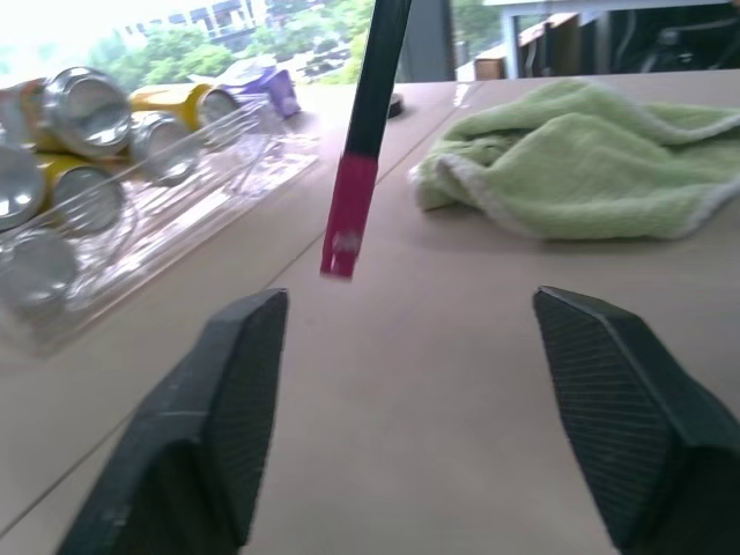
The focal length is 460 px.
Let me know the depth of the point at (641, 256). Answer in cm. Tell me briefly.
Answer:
The point at (641, 256) is at a depth of 25 cm.
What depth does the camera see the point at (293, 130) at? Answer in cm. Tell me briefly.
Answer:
From the lens, the point at (293, 130) is about 53 cm away.
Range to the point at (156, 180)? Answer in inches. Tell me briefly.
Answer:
The camera sees the point at (156, 180) at a depth of 13 in.
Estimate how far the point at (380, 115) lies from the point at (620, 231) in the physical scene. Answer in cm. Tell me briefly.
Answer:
From the point at (620, 231) to the point at (380, 115) it is 22 cm.
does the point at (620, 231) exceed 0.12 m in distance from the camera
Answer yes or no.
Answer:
Yes.
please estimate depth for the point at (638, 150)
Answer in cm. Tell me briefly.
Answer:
From where the picture was taken, the point at (638, 150) is about 31 cm away.
